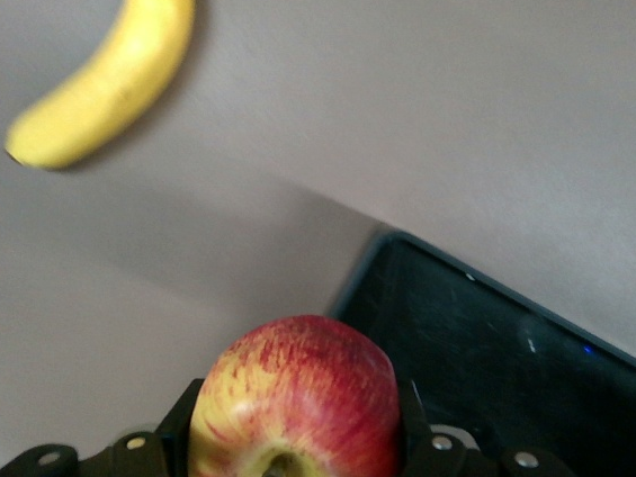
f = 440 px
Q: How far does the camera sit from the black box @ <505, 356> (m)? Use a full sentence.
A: The camera sees the black box @ <505, 356> at a depth of 0.32 meters.
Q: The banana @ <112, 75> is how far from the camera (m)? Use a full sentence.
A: The range from the camera to the banana @ <112, 75> is 0.28 meters.
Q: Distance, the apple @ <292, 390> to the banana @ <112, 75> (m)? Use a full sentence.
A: The apple @ <292, 390> and the banana @ <112, 75> are 0.25 meters apart.
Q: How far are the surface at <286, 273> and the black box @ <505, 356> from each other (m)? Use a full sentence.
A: In the real scene, the surface at <286, 273> and the black box @ <505, 356> are separated by 0.18 meters, point to point.
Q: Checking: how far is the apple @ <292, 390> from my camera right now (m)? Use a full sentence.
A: The camera is separated from the apple @ <292, 390> by 0.12 meters.
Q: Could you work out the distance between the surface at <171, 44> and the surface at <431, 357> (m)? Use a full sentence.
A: The surface at <431, 357> lies at a distance from the surface at <171, 44> of about 0.29 meters.
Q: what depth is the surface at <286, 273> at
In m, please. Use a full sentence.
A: The estimated depth of the surface at <286, 273> from the camera is 0.33 meters.
